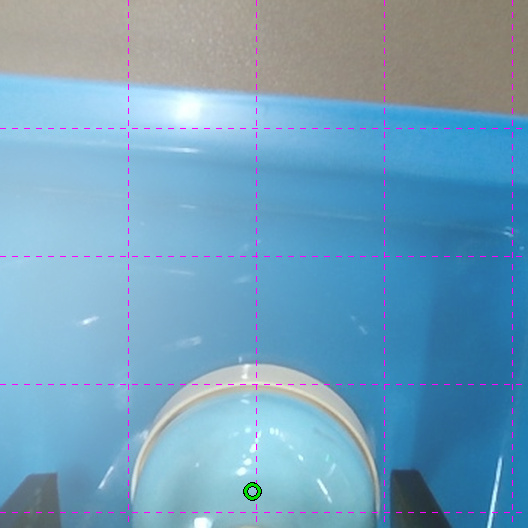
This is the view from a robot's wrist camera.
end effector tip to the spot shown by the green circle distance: 4.5 cm
